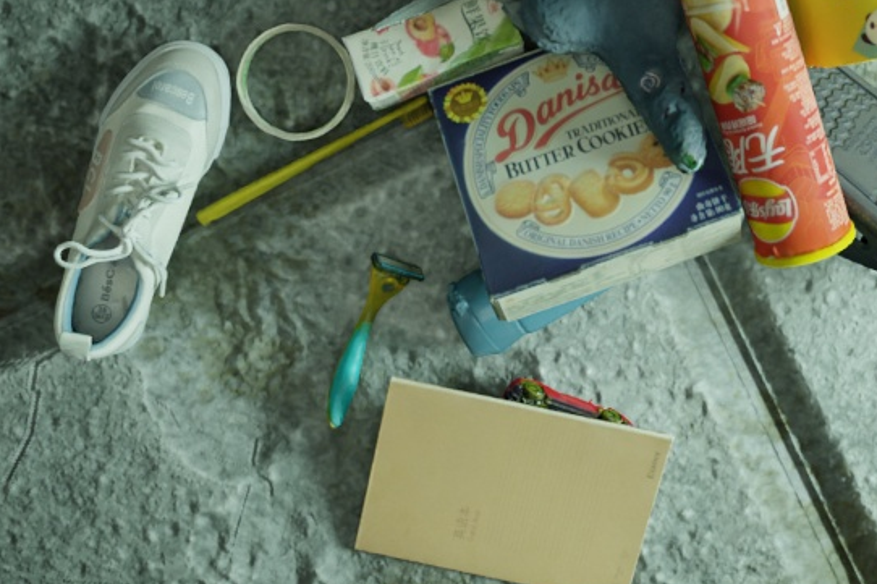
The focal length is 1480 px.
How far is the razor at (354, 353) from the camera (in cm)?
109.9
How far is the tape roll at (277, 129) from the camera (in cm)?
109.3
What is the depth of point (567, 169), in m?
1.024
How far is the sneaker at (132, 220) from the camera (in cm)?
105.5
